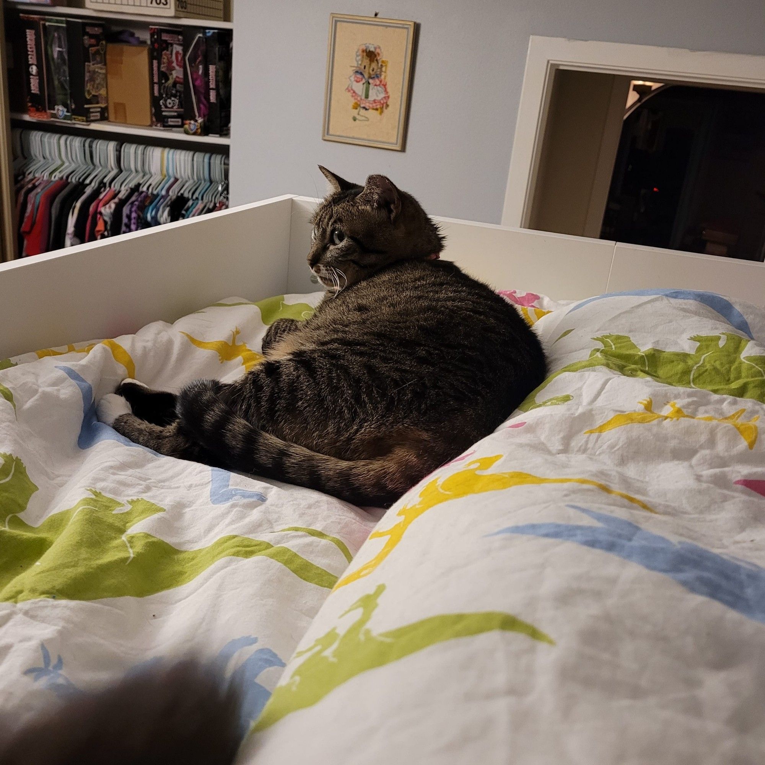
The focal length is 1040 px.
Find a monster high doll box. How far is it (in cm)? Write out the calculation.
Position in the image: (195, 82)
Endpoints: (193, 26), (196, 134)
Size in the image = √((196 − 193)² + (134 − 26)²) = 108 px
Real size ≈ 32.0 cm
Distance = focal length × real size ÷ size in the image = 1040 × 32.0 ÷ 108 = 308.1 cm
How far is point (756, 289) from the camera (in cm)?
208.9
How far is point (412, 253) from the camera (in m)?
2.06
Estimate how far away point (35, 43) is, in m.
3.16
